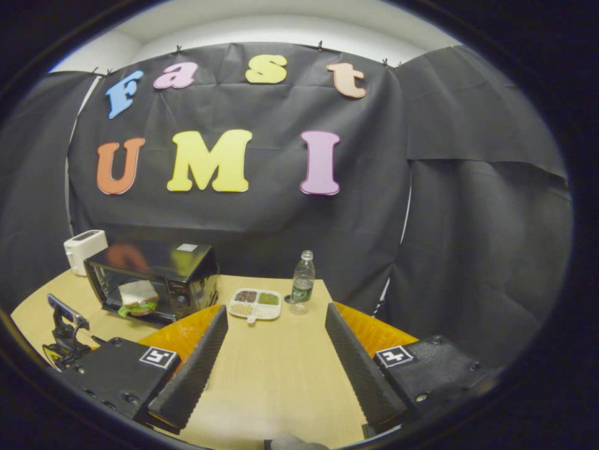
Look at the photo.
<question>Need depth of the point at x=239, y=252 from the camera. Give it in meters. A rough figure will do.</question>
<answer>0.76 meters.</answer>
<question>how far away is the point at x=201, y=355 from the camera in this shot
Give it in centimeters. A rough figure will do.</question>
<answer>7 centimeters.</answer>
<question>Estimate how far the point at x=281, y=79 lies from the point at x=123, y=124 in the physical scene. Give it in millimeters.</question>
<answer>785 millimeters.</answer>
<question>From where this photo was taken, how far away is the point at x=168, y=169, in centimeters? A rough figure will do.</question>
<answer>65 centimeters.</answer>
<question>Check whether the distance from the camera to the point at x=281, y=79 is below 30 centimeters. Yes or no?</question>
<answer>No.</answer>
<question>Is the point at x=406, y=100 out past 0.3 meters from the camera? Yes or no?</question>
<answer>Yes.</answer>
